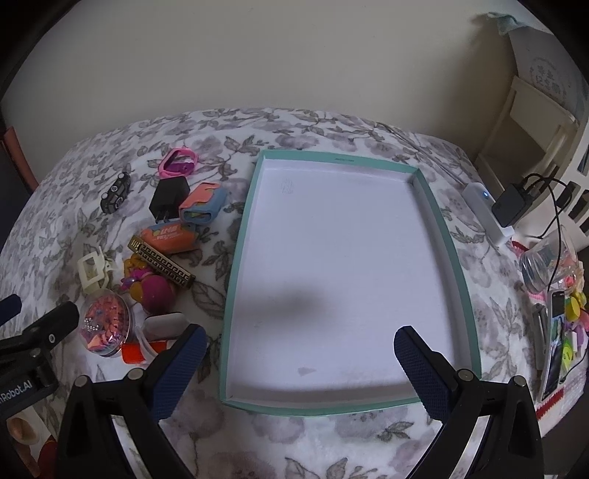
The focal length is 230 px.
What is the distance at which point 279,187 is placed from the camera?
0.927 ft

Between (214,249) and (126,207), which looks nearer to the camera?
(214,249)

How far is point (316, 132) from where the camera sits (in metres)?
0.370

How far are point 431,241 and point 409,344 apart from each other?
214mm

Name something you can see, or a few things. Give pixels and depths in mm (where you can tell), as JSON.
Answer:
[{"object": "white power strip", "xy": [488, 211], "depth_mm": 266}, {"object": "phone", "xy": [555, 339]}, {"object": "teal-rimmed white tray", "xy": [349, 270], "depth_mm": 226}, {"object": "cream shelf", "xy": [531, 121]}, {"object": "clear jar", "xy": [544, 265]}]

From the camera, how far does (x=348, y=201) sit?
27.6cm

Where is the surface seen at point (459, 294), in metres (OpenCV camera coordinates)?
(0.174, 0.038, 0.199)

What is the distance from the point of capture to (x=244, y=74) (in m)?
0.372

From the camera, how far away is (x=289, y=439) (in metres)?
0.144

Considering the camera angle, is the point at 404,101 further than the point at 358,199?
Yes

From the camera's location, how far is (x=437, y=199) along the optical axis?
0.299 metres

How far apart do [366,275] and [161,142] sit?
45.6 centimetres

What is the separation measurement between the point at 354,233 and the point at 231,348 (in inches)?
6.93

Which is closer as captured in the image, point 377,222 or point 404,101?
point 377,222

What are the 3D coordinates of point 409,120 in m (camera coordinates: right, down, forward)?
(0.265, -0.331, 0.418)

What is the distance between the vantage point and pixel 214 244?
238 mm

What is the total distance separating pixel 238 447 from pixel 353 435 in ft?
0.320

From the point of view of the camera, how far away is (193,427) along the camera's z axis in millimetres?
141
